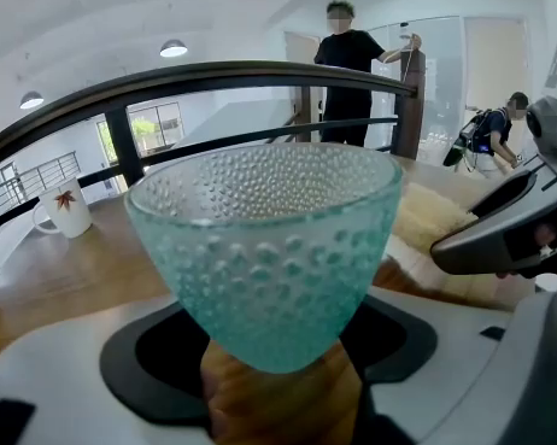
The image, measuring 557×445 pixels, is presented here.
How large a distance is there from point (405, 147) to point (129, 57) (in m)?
5.06

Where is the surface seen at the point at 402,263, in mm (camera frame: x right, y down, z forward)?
(116, 41, 156)

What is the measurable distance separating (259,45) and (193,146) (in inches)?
123.68

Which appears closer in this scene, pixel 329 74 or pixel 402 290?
pixel 402 290

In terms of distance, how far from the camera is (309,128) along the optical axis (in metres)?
0.67

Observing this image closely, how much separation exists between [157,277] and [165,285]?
0.65 inches

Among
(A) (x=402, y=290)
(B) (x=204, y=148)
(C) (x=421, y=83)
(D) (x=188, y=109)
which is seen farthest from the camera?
(D) (x=188, y=109)

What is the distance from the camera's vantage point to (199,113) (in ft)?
14.16

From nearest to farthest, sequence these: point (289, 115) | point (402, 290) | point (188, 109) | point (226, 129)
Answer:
point (402, 290) < point (226, 129) < point (289, 115) < point (188, 109)

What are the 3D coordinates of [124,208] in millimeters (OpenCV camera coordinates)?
(-310, -22, 299)

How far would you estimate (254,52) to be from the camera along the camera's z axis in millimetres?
2283

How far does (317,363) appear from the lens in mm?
97

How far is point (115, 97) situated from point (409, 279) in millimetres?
646

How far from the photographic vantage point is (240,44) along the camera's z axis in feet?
7.45

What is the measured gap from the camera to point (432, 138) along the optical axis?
246.9 centimetres

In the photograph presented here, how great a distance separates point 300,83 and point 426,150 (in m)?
3.44

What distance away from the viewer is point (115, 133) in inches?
13.29

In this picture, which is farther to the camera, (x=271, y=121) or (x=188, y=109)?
(x=188, y=109)

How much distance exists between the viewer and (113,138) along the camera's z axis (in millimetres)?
341

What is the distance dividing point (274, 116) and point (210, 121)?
777 millimetres

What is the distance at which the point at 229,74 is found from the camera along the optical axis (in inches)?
15.91

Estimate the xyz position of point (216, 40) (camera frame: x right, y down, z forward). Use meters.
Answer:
(-1.181, -3.540, 2.418)

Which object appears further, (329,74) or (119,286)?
(329,74)
